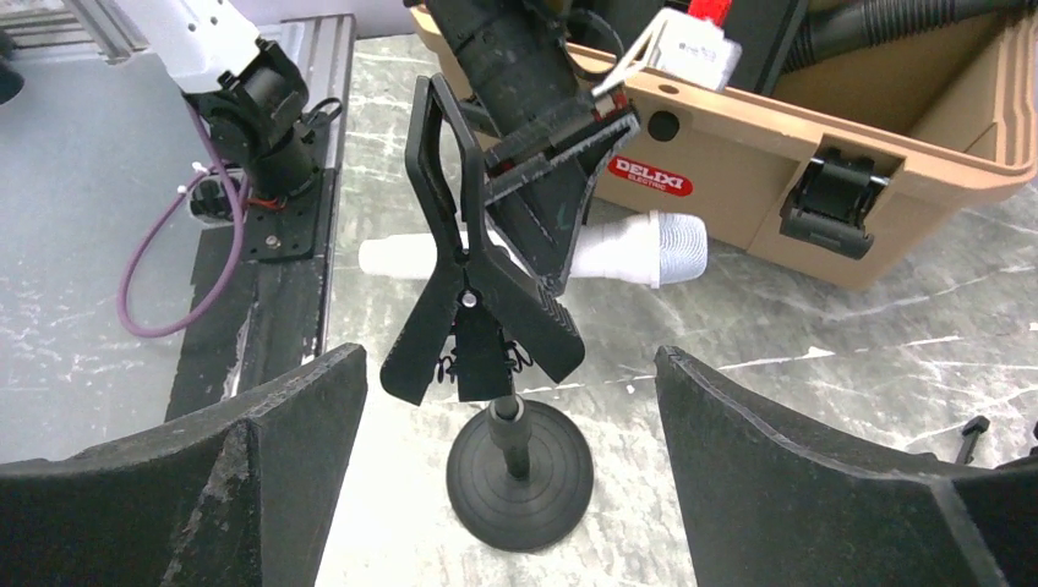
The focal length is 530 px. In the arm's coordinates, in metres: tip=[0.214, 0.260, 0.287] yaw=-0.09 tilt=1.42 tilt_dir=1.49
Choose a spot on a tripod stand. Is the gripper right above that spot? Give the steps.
Tripod stand: pixel (520, 471)
Spot straight below the gripper: (508, 357)
Gap right in the image: about -0.006 m (measured in the arm's xy plane; from this camera angle, the point appears right of the landing spot)
Gap up in the image: about 0.027 m (measured in the arm's xy plane; from this camera angle, the point appears below the landing spot)
Image right, in the arm's axes = (cos(yaw), sin(yaw)) = (cos(-0.09), sin(-0.09)) = (0.996, -0.090)
Image up, in the arm's axes = (-sin(yaw), cos(yaw)) = (0.090, 0.996)
Move = gap right * image right + gap up * image up = -0.006 * (0.996, -0.090) + 0.027 * (0.090, 0.996) = (-0.004, 0.027) m
New position = tip + move = (0.214, 0.260) + (-0.004, 0.027) = (0.210, 0.287) m
Distance to move = sqrt((-0.004)^2 + 0.027^2) = 0.027 m
Lined up (within 0.02 m)? 0.027 >= 0.02, so no
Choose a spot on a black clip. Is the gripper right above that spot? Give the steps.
Black clip: pixel (834, 196)
Spot straight below the gripper: (508, 357)
Gap right in the image: about 0.207 m
Gap up in the image: about 0.182 m
Image right, in the arm's axes = (cos(yaw), sin(yaw)) = (cos(-0.09), sin(-0.09)) = (0.996, -0.090)
Image up, in the arm's axes = (-sin(yaw), cos(yaw)) = (0.090, 0.996)
Move = gap right * image right + gap up * image up = 0.207 * (0.996, -0.090) + 0.182 * (0.090, 0.996) = (0.223, 0.163) m
New position = tip + move = (0.214, 0.260) + (0.223, 0.163) = (0.437, 0.423) m
Distance to move = sqrt(0.223^2 + 0.163^2) = 0.276 m
Lined up (within 0.02 m)? 0.276 >= 0.02, so no
